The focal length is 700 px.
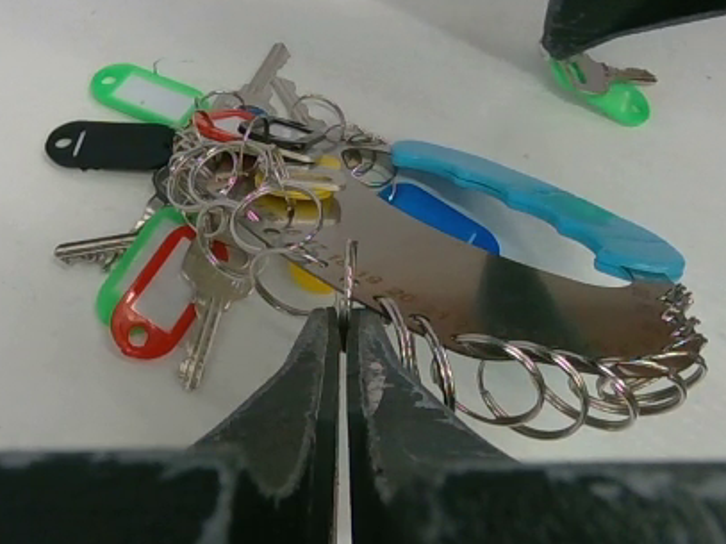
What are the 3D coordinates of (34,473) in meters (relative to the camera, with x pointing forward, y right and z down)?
(0.034, -0.016, 0.010)

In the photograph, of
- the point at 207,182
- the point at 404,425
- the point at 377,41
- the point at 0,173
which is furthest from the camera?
the point at 377,41

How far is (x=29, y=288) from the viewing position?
0.724 ft

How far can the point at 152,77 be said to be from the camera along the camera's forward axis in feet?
0.873

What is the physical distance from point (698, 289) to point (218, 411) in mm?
176

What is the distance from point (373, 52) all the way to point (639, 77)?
117mm

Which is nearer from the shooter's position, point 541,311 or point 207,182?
point 541,311

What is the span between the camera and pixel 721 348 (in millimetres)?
246

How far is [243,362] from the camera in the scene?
21.9 cm

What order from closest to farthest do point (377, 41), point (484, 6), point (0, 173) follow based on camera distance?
point (0, 173), point (377, 41), point (484, 6)

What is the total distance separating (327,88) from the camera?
0.278 meters

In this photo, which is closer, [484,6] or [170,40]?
[170,40]

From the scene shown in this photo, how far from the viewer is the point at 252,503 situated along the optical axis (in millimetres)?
39

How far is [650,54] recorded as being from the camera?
314 mm

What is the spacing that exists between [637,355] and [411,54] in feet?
0.583

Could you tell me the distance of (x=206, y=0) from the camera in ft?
0.959

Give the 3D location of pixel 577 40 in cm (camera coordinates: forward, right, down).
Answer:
(26.5, 8.3, -9.0)

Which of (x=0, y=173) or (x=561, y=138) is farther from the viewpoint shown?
(x=561, y=138)

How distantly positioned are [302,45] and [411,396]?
223 millimetres

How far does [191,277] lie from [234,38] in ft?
0.397

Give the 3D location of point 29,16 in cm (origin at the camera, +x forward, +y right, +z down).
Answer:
(27.5, -13.6, -10.4)

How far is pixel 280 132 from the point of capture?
0.782 feet
